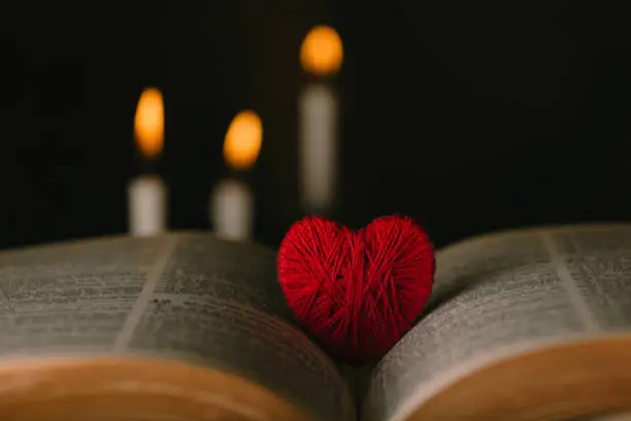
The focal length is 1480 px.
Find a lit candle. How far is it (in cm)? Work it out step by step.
Pixel: (319, 119)
Opposite edges: (317, 212), (321, 26)
Size in the image = sqrt((321 - 317)^2 + (212 - 26)^2) = 186 px
True size ≈ 9.9 cm
Distance = focal length * true size / size in the image = 1480 * 9.9 / 186 = 78.8 cm
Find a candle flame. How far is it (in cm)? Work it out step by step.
Pixel: (150, 123)
Opposite edges: (148, 157), (151, 88)
Size in the image = sqrt((151 - 148)^2 + (157 - 88)^2) = 69 px
True size ≈ 3.5 cm
Distance = focal length * true size / size in the image = 1480 * 3.5 / 69 = 75.1 cm
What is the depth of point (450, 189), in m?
0.88
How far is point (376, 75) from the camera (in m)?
0.86
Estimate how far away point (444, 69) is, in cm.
85.7
